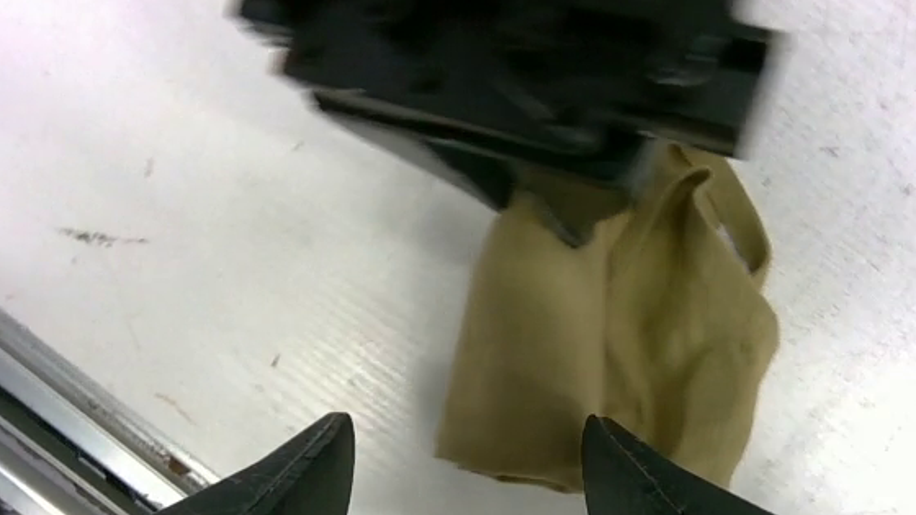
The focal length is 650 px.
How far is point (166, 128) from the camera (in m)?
0.201
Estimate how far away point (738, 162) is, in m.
0.189
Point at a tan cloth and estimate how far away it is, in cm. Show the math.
Location: (643, 327)
Opposite edges: (471, 285), (772, 354)
Span in the image = sqrt((772 - 471)**2 + (354 - 285)**2) = 309 px
Real span ~ 8.2 cm
Depth = focal length * real span / span in the image = 650 * 8.2 / 309 = 17.2 cm
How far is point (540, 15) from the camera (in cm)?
8.0
